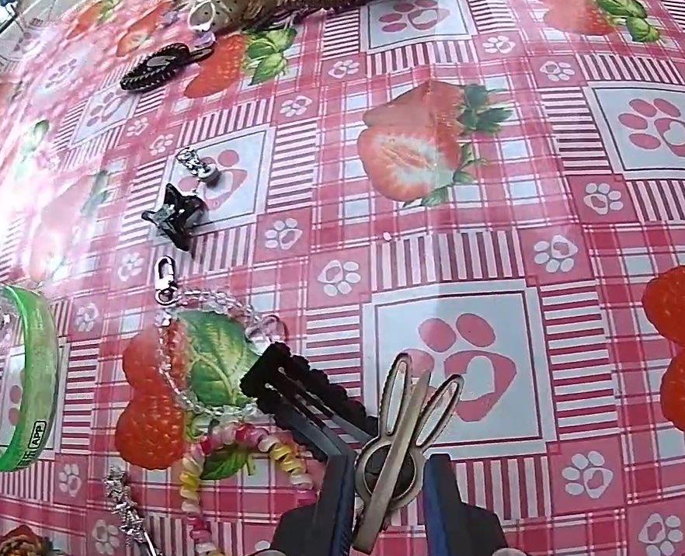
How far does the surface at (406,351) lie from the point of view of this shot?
Approximately 19 cm
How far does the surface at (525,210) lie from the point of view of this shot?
Approximately 21 cm
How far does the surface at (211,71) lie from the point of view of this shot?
Approximately 33 cm
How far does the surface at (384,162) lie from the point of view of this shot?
Approximately 24 cm
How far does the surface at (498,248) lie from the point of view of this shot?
Approximately 20 cm
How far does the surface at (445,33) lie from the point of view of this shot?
Approximately 28 cm
